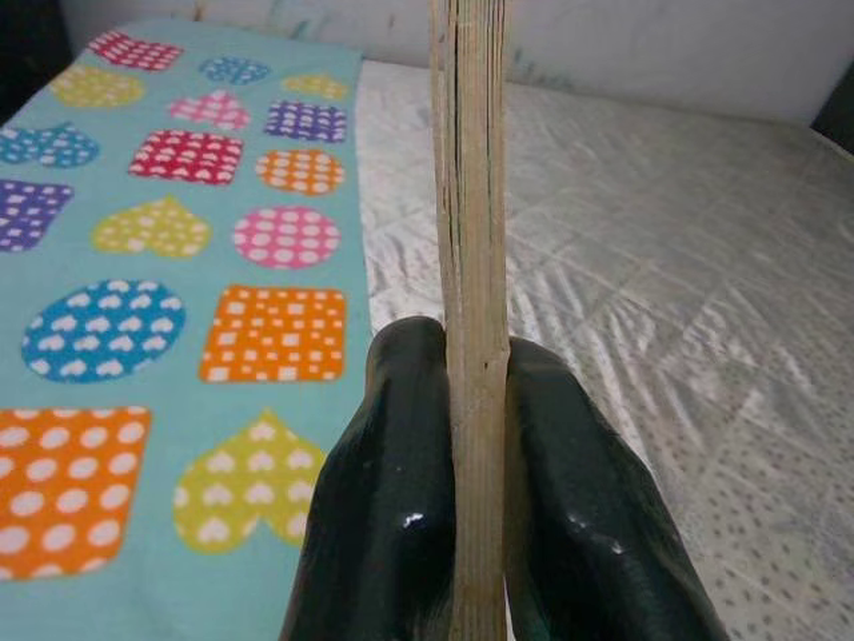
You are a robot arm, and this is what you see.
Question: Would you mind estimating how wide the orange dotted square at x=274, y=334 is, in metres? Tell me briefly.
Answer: The orange dotted square at x=274, y=334: about 0.131 m.

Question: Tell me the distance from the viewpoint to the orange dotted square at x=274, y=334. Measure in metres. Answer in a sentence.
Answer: That's 0.546 m.

